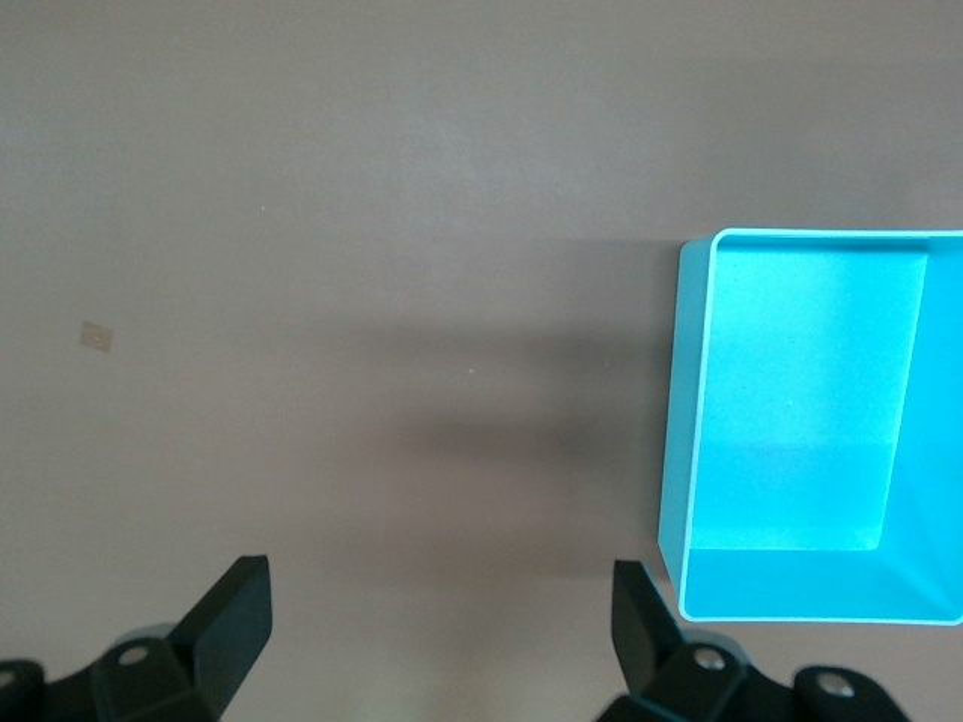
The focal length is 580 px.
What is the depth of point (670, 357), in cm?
54.1
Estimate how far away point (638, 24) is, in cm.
48.5
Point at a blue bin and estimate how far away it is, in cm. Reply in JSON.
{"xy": [814, 480], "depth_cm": 56.0}
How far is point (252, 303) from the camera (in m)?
0.537
